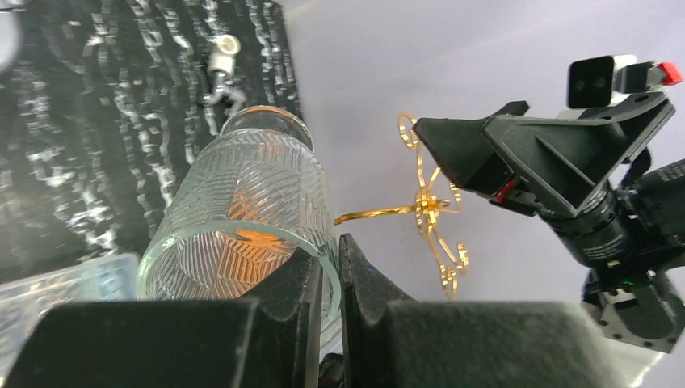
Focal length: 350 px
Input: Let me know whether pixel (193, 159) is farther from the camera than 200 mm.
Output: yes
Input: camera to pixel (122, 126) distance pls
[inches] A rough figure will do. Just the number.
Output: 18
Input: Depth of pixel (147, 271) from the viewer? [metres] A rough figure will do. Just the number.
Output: 0.12
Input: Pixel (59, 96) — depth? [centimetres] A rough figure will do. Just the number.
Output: 39
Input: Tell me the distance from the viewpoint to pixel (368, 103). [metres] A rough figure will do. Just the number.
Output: 0.79
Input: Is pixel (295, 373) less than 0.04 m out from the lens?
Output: no
